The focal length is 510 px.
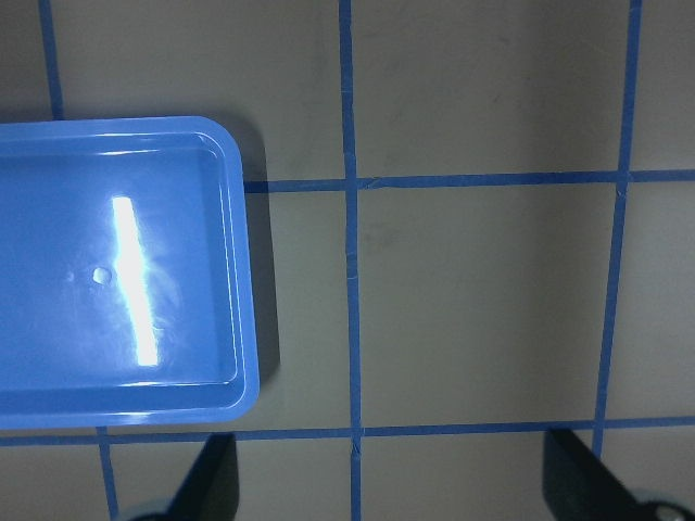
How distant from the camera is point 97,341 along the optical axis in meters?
0.465

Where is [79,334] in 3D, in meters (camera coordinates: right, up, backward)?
(-0.248, -0.068, -0.463)

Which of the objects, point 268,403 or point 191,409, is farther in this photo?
point 268,403

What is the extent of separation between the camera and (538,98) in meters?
0.423

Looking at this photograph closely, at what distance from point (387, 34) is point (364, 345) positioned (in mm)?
271

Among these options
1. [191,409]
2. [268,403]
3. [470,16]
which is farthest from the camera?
[268,403]

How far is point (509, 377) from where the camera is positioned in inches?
18.91

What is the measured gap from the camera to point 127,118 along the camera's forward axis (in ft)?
1.293

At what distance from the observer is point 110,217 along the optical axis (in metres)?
0.439

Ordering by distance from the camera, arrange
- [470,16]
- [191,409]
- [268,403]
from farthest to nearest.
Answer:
[268,403]
[191,409]
[470,16]

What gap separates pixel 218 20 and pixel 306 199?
0.524 ft

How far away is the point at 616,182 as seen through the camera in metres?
0.440

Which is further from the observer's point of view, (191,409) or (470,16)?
(191,409)

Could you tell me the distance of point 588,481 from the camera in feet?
0.385

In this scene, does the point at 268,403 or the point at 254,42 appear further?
the point at 268,403

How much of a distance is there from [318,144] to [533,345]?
10.65 inches

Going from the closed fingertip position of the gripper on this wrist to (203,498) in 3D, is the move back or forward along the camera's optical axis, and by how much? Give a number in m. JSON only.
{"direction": "back", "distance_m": 0.047}

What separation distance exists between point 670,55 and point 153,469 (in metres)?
0.600

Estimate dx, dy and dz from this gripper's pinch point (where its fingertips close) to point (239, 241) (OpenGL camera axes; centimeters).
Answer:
(-10.3, 7.3, -25.6)

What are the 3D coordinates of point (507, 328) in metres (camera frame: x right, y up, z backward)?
(0.147, -0.063, -0.469)

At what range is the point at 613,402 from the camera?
1.599 ft

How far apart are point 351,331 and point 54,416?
0.277m

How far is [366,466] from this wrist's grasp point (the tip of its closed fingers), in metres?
0.370

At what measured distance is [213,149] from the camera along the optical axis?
415mm

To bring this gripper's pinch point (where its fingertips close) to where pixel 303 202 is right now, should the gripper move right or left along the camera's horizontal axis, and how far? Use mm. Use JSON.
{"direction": "left", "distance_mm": 52}

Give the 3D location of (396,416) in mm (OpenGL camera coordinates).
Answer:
(45, -150, -488)

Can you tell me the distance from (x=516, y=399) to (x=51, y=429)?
1.475 feet
